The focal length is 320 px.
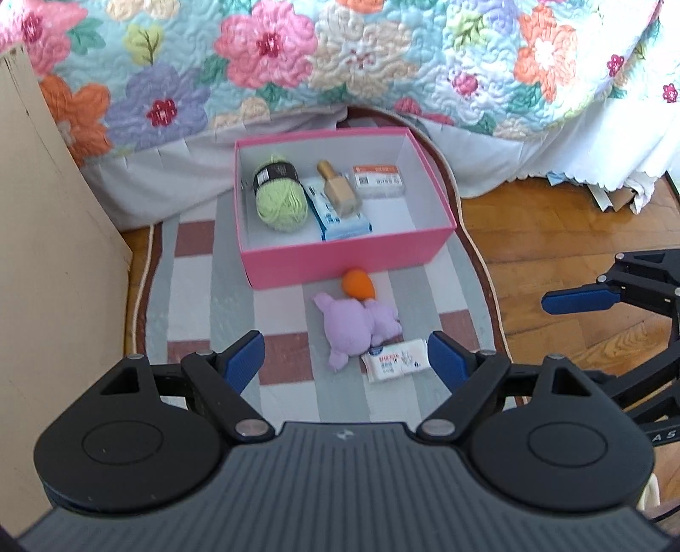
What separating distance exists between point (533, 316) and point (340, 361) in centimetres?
33.9

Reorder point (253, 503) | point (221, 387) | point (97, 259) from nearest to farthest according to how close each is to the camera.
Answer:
point (253, 503) → point (221, 387) → point (97, 259)

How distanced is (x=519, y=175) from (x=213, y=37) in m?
0.637

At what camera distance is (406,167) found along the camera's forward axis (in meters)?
0.492

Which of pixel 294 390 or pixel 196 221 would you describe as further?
pixel 196 221

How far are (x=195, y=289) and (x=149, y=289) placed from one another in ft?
0.247

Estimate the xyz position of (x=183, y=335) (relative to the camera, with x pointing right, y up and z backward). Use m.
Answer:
(-0.210, -0.095, -0.378)

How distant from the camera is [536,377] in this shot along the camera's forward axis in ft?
0.259

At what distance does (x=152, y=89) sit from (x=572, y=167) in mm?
798

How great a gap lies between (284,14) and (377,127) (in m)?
0.223

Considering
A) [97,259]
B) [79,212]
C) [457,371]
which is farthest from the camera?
[97,259]

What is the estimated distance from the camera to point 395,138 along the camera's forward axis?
0.476 m

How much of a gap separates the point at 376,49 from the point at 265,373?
0.431m

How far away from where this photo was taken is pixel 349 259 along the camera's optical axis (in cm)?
40.1

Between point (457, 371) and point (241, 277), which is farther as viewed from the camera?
point (241, 277)

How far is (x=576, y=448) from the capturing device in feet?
0.143

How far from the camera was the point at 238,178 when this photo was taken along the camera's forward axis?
1.373 ft

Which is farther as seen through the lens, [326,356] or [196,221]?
[196,221]

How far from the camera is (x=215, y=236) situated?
1.504 ft

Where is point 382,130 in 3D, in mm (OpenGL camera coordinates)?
(63, 205, -458)

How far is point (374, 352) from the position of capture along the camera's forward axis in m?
0.383

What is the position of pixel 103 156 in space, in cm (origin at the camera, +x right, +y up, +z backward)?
(-33.1, 15.0, -33.0)

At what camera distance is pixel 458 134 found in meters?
0.459
